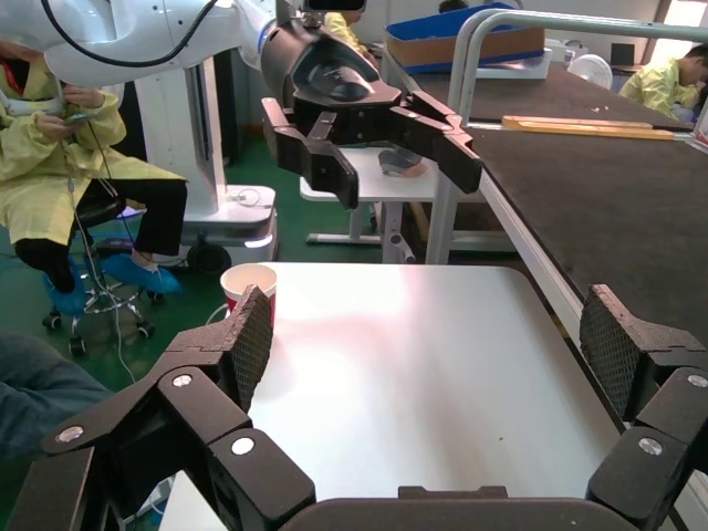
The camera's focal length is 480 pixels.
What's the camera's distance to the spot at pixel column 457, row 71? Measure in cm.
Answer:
The range from the camera to the spot at pixel column 457, row 71 is 100.9 centimetres.
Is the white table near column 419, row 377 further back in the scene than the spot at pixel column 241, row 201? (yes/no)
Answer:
No
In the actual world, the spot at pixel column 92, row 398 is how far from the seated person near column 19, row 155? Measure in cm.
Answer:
The 3D distance between the spot at pixel column 92, row 398 and the seated person near column 19, row 155 comes to 72.6 centimetres.
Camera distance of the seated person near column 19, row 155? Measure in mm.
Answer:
The seated person near column 19, row 155 appears at a camera distance of 1454 millimetres.
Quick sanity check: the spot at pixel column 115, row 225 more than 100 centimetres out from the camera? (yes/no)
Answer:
Yes
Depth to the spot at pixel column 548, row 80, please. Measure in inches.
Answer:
From where the picture was taken, the spot at pixel column 548, row 80 is about 62.4 inches away.
